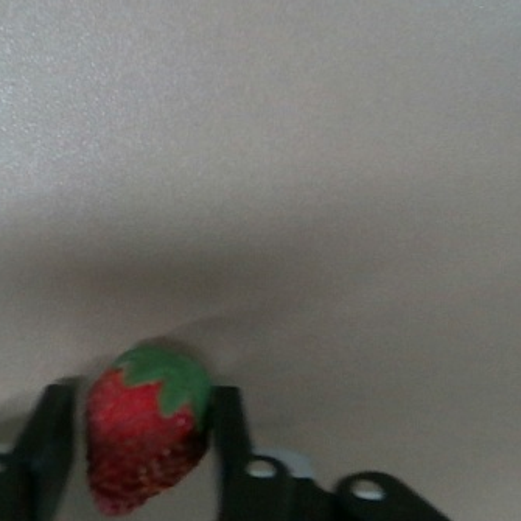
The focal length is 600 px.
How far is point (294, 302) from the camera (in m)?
0.167
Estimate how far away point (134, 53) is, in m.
0.159
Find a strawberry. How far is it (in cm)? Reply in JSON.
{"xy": [142, 442], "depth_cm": 13.5}
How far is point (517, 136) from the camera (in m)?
0.175
